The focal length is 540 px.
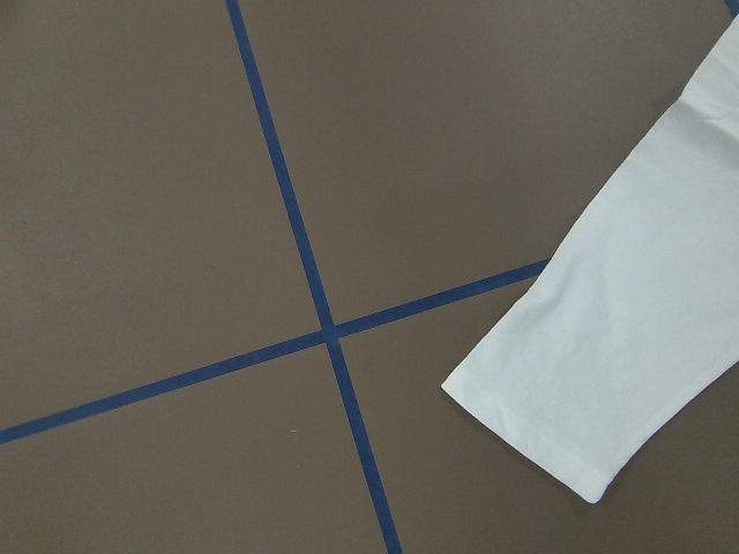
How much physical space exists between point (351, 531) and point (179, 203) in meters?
0.280

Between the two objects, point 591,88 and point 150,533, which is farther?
point 591,88

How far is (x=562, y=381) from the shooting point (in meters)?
0.392

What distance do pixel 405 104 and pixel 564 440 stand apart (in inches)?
11.24

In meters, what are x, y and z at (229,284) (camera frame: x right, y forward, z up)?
(-0.109, 0.415, -0.003)

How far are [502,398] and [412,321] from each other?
0.282 feet

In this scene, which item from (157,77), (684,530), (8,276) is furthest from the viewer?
(157,77)

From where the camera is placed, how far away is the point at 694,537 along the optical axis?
0.371 metres

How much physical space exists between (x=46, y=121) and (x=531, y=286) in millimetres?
417

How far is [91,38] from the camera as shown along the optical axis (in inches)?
18.05

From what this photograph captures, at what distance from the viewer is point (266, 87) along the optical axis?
1.459ft

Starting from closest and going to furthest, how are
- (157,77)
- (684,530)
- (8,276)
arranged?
(684,530) < (8,276) < (157,77)

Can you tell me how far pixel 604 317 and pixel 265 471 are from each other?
0.274 metres

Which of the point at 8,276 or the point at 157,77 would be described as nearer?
the point at 8,276

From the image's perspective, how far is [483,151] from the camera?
0.428 metres

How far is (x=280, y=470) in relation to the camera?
15.30 inches

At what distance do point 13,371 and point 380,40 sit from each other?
39.1 centimetres

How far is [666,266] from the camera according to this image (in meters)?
0.406

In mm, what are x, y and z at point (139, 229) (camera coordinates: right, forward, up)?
(-183, 426, 41)

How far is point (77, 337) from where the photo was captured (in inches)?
16.18

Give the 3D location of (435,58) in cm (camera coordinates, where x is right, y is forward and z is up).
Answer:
(5.4, 44.5, 18.4)

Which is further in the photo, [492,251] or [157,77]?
[157,77]

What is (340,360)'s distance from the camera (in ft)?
1.318
